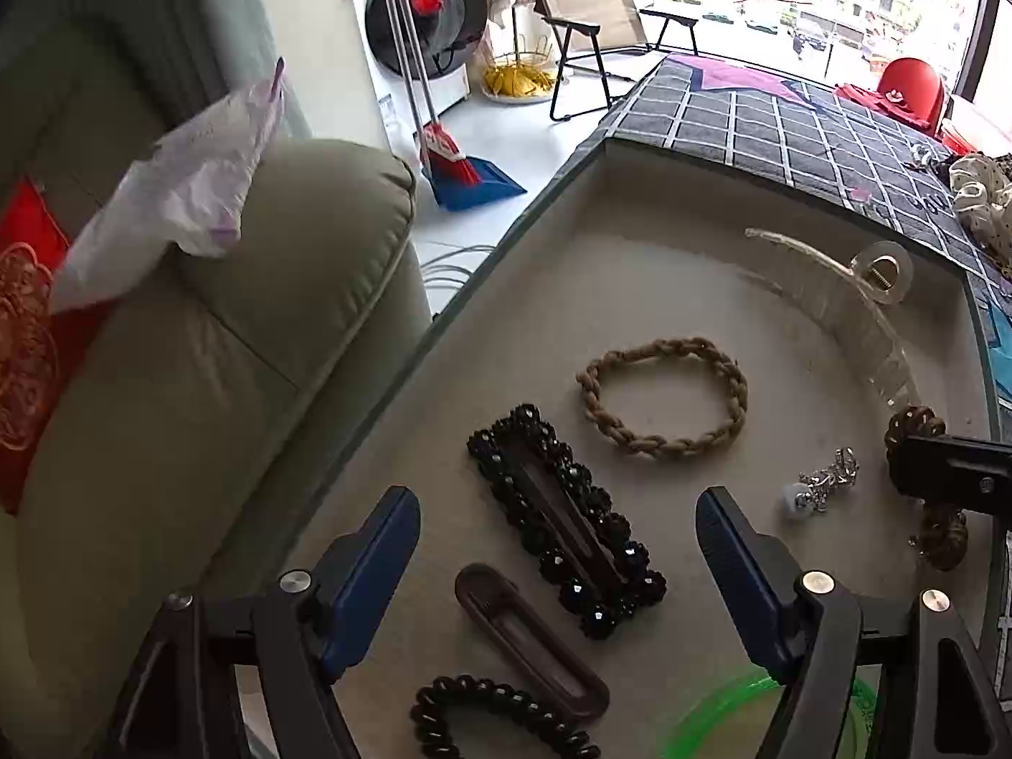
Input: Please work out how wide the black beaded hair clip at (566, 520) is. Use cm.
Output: Approx. 3.0 centimeters
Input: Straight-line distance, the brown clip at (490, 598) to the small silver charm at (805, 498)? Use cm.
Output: Approx. 10.5 centimeters
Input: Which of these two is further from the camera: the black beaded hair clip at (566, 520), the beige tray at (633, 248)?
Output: The beige tray
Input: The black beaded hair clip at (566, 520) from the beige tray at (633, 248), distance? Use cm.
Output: Approx. 13.1 centimeters
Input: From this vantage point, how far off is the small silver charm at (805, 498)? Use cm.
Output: Approx. 12.7 centimeters
